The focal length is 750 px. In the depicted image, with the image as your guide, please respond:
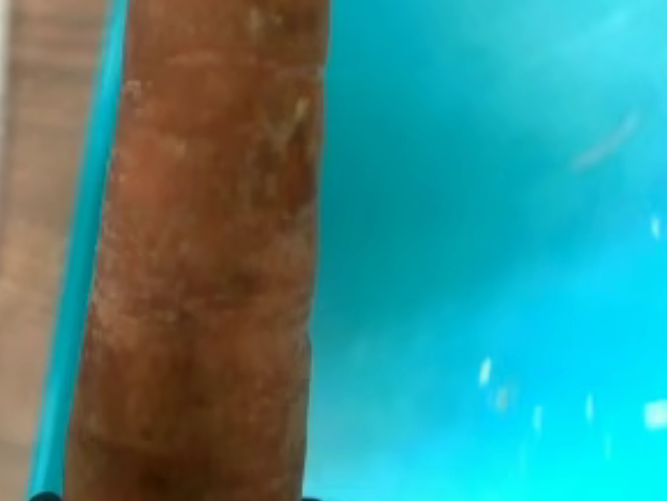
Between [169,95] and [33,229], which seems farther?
[33,229]

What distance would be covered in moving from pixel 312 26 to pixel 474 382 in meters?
0.145

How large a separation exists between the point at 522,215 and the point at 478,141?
2.2cm

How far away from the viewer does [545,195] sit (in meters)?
0.202

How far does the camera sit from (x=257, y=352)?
83mm

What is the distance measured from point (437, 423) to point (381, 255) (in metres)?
0.052

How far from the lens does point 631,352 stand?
212 millimetres

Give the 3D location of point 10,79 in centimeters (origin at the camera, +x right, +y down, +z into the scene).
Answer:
(-9.1, -4.9, 20.0)

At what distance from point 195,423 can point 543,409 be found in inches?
6.21

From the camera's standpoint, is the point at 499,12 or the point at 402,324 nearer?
the point at 499,12

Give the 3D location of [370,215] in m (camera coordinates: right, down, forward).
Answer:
(0.009, -0.009, 0.205)

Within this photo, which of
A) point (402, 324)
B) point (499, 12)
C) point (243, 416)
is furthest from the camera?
point (402, 324)

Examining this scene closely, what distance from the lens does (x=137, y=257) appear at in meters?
0.083

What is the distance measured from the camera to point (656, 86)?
0.195 m

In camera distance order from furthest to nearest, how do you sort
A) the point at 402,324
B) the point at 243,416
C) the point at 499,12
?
the point at 402,324, the point at 499,12, the point at 243,416

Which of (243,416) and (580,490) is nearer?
(243,416)

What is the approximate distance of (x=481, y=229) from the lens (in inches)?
8.07

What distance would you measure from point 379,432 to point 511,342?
1.75 inches

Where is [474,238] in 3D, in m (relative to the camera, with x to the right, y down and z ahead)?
(0.035, -0.003, 0.206)

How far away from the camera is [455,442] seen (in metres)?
0.222

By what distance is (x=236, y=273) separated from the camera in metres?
0.083

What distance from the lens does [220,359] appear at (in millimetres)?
81
